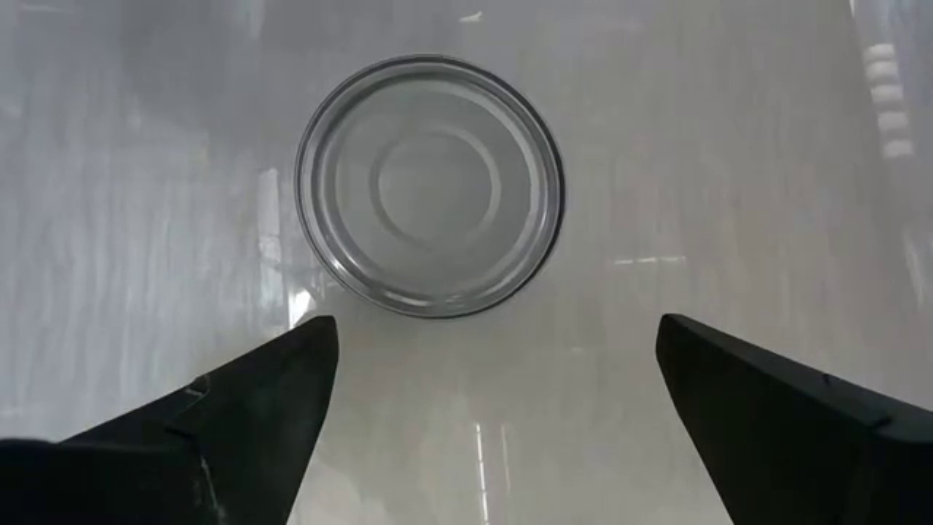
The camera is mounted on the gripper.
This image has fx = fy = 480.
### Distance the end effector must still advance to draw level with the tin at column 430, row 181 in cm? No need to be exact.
9 centimetres

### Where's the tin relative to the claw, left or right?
left

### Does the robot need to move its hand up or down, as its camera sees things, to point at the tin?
up

